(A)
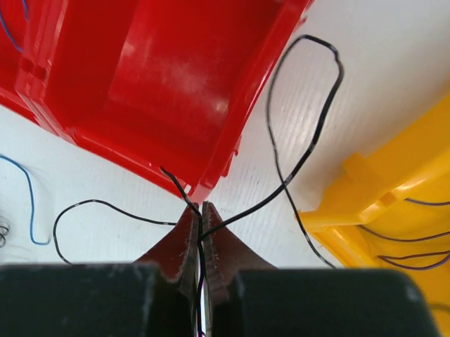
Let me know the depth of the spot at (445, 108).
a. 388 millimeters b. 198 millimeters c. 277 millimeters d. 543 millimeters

b

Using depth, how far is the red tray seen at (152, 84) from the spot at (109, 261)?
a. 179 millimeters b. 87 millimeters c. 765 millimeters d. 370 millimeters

a

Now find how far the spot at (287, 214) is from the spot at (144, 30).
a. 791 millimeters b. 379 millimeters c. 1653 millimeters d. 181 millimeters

d

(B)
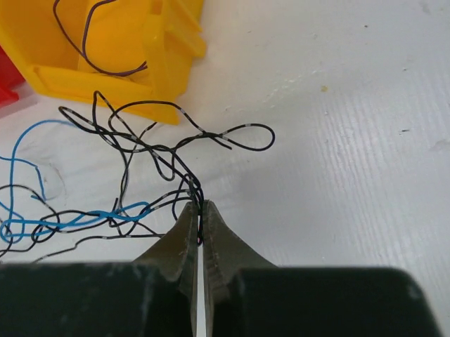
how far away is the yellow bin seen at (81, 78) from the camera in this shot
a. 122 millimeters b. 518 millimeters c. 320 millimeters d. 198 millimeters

d

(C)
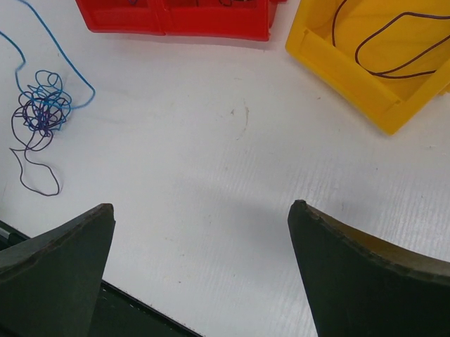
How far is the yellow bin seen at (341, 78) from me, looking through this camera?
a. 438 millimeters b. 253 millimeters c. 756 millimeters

b

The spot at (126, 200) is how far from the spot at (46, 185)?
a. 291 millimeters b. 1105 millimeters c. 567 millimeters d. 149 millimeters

d

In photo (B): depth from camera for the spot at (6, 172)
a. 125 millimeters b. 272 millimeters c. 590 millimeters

b

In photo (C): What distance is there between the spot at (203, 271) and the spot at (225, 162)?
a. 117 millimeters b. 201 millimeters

a

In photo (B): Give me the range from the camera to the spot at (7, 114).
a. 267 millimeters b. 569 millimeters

a

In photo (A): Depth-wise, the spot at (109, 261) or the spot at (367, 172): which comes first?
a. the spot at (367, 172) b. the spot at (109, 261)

a

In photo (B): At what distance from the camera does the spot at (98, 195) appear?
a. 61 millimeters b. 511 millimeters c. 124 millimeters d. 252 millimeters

d

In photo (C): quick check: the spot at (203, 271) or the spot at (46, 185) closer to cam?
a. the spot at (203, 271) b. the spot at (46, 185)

a

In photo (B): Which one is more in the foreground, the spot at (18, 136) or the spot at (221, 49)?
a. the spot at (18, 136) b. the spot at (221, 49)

b

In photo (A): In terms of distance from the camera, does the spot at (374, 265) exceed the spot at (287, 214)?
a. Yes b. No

b

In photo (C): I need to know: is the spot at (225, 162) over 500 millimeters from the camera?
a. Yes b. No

b

